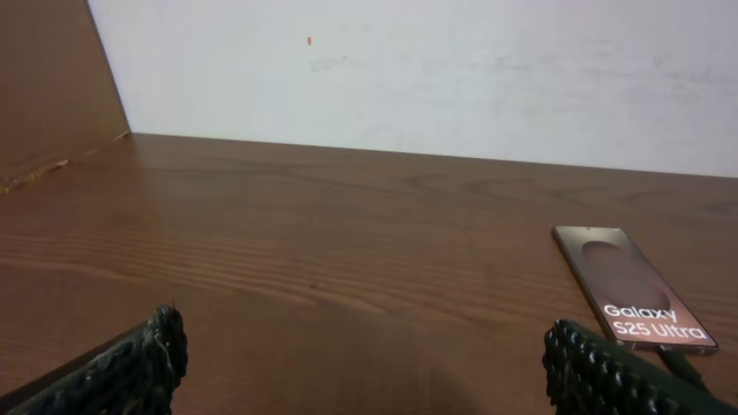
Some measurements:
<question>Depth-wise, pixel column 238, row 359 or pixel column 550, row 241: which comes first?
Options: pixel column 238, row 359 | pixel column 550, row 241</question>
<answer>pixel column 238, row 359</answer>
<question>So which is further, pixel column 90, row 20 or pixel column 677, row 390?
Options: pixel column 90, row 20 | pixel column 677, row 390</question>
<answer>pixel column 90, row 20</answer>
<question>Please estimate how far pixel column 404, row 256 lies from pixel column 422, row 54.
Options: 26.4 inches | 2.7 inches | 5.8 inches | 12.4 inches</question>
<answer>12.4 inches</answer>
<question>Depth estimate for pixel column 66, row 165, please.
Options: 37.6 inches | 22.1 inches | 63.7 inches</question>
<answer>22.1 inches</answer>
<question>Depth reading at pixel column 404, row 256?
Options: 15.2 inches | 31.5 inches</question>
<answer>15.2 inches</answer>
